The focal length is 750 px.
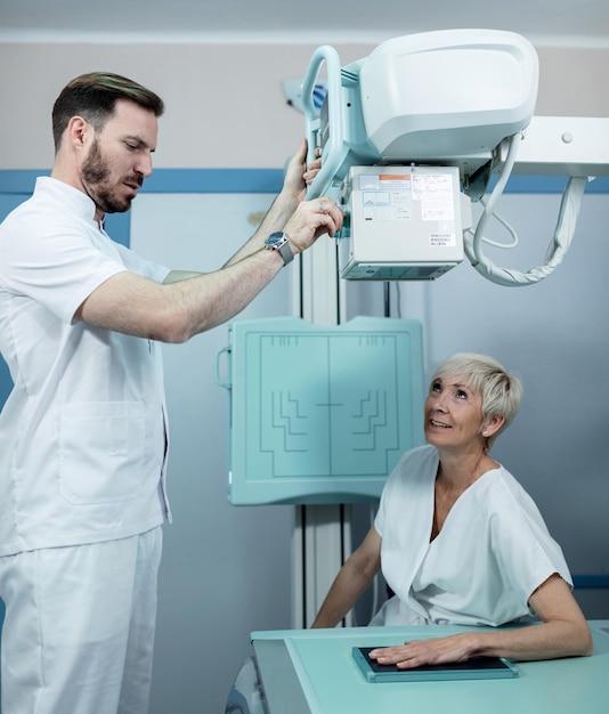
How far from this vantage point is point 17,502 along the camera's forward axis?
4.40ft

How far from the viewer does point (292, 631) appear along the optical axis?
1.45 metres

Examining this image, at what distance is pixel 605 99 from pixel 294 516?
1809 millimetres

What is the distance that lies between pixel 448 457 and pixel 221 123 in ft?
4.58

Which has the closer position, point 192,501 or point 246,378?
point 246,378

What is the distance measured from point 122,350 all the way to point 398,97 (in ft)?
2.31

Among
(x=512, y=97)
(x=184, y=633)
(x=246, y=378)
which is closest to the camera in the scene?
(x=512, y=97)

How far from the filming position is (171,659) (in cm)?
236

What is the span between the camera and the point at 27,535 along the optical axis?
1.31 m

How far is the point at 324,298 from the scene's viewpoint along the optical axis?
2.11 m

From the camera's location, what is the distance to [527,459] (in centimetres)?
251

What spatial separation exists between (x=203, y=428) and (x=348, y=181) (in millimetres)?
1399

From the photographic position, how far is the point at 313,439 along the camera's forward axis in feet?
6.67

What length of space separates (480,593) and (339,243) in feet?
2.80

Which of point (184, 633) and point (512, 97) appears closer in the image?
point (512, 97)

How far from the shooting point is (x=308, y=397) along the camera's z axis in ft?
6.66

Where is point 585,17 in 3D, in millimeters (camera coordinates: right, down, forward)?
(936, -1130, 2506)

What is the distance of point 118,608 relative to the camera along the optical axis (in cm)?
135

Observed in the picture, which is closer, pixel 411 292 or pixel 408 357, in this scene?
pixel 408 357

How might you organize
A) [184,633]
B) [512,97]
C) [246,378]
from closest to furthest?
1. [512,97]
2. [246,378]
3. [184,633]

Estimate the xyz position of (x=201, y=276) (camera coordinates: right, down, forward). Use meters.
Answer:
(-0.18, -0.14, 1.33)

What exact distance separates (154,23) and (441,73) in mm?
1709

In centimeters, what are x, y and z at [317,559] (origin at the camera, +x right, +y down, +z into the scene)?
(4, 55, 204)
